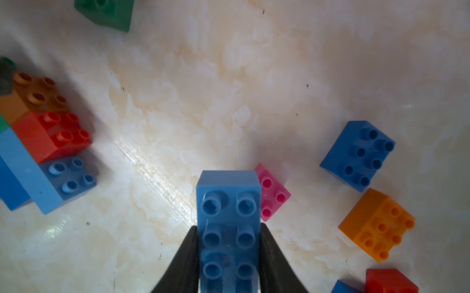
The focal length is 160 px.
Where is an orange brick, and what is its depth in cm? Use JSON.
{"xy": [377, 222], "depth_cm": 14.2}
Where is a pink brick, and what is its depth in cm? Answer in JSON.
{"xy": [276, 194], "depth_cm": 13.3}
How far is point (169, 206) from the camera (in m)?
0.155
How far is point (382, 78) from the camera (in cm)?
15.3
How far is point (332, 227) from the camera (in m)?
0.162
